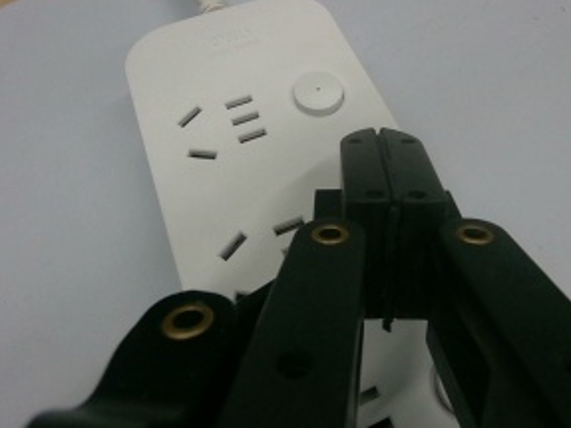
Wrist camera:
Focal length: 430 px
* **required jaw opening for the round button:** 1.5 cm
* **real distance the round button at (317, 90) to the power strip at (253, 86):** 2.0 cm
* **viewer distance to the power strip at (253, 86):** 13.1 cm
